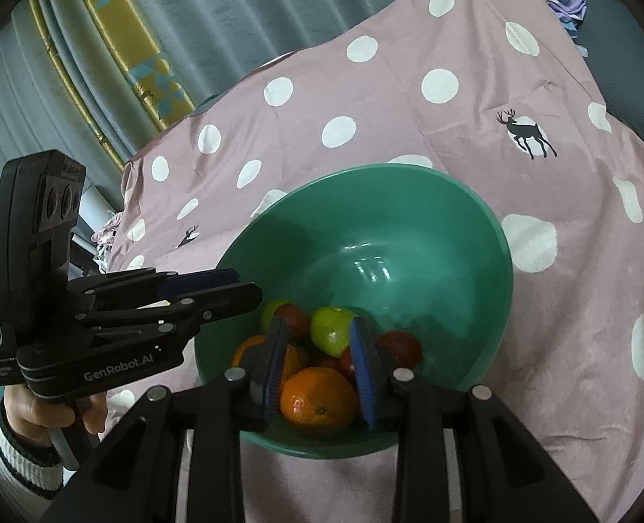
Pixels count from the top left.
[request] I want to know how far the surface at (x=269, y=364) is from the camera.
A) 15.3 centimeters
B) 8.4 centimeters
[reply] B
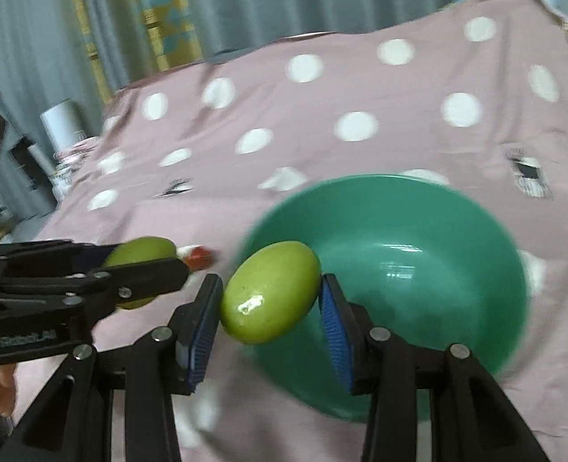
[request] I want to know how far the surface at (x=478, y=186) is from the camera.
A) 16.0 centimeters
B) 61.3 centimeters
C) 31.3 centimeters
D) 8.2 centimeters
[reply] C
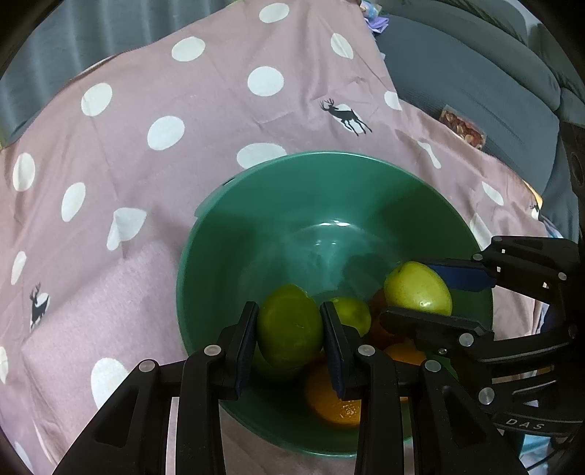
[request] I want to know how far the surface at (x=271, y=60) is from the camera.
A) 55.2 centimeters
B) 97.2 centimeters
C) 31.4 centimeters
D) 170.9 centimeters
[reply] C
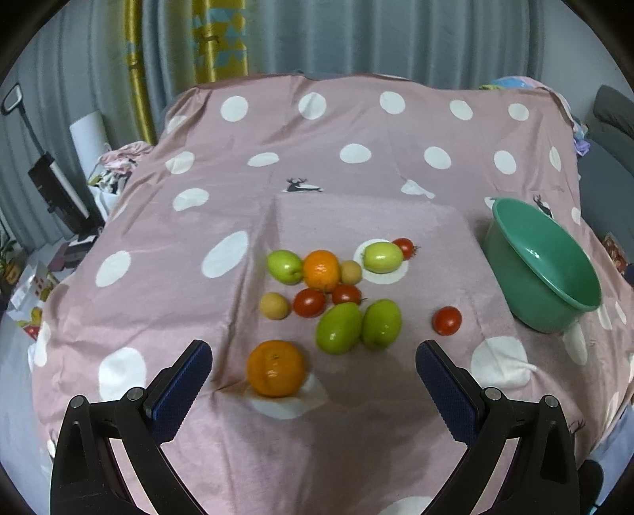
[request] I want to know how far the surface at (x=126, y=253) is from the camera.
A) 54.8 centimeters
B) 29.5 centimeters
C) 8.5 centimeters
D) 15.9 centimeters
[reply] B
